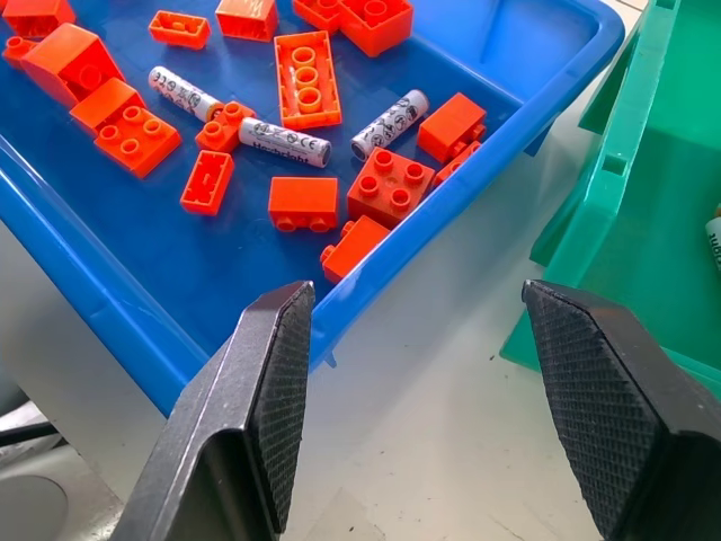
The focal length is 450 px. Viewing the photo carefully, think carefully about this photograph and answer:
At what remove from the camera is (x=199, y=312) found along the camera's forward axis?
7.70 inches

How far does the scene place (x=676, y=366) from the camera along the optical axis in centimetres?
6.5

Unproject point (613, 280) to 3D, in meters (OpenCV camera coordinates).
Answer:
(0.126, 0.005, 0.214)

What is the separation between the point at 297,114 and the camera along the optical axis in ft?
0.762

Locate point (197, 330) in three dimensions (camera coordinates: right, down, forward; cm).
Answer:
(-6.8, 2.6, 19.2)

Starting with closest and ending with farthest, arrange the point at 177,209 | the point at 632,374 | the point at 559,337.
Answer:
1. the point at 632,374
2. the point at 559,337
3. the point at 177,209

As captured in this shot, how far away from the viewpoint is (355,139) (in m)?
0.220

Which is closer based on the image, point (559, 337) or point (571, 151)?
point (559, 337)

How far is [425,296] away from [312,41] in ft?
0.521

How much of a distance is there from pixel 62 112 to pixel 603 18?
277mm

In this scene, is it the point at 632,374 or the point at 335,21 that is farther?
the point at 335,21

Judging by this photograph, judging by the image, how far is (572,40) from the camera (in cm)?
21.2

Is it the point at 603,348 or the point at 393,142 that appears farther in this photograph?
the point at 393,142

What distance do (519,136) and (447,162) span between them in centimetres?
5.3

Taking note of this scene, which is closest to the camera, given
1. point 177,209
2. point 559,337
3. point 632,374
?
point 632,374

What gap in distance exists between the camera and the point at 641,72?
0.160 meters

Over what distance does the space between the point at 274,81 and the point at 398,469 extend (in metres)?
0.211

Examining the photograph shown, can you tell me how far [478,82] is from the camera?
0.821 ft

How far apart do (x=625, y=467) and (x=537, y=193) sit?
18.8cm

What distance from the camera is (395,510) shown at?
0.555 ft

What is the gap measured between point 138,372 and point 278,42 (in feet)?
0.641

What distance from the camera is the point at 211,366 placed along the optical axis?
0.068 m

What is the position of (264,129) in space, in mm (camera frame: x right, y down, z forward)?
(-45, -70, 222)
